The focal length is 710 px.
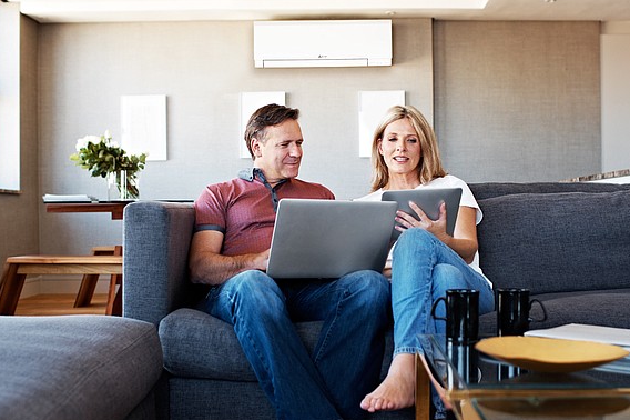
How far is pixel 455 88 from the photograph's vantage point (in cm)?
628

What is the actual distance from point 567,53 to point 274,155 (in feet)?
15.5

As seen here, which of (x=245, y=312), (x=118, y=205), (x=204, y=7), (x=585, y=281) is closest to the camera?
(x=245, y=312)

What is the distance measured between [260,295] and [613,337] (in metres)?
0.92

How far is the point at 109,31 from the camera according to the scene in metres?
6.30

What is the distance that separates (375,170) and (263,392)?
3.19 feet

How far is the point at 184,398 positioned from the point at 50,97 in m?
4.95

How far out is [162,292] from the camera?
208 centimetres

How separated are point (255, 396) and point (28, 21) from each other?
17.0 ft

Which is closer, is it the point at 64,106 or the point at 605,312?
the point at 605,312

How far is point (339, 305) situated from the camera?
1.95 meters

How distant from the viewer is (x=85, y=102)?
6.30 meters

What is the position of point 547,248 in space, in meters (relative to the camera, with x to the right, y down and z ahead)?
(0.77, 0.13, 2.34)

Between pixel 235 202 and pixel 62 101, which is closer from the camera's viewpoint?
pixel 235 202

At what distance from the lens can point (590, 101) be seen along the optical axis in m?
6.27

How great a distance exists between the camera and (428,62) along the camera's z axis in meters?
6.14

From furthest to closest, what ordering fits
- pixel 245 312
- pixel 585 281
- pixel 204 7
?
pixel 204 7 → pixel 585 281 → pixel 245 312

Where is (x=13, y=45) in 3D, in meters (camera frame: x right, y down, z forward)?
(-2.47, -1.35, 5.97)

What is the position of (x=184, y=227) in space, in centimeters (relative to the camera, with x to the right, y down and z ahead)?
(-40, 5, 222)

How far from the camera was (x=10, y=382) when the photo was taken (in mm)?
1137

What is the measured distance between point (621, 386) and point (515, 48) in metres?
5.66

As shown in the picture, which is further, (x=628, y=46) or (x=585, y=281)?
(x=628, y=46)

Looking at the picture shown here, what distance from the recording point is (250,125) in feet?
8.04
